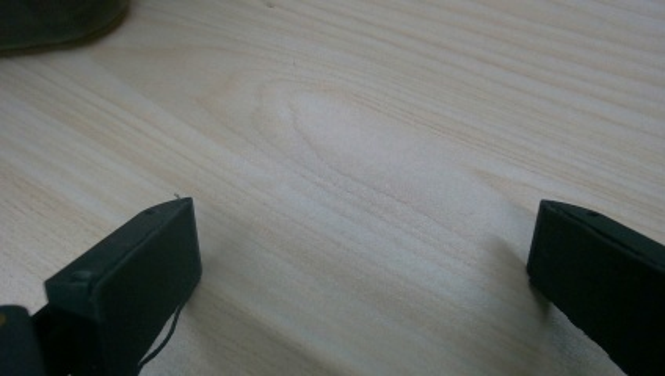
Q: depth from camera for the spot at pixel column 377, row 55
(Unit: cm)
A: ~13.7 cm
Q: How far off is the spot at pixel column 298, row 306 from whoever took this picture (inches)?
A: ~3.7 in
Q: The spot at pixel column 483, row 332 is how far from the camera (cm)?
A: ~9.1 cm
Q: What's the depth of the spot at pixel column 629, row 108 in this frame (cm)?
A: ~12.5 cm
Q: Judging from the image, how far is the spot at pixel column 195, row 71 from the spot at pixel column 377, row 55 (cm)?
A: ~7.3 cm
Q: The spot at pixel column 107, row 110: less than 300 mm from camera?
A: yes
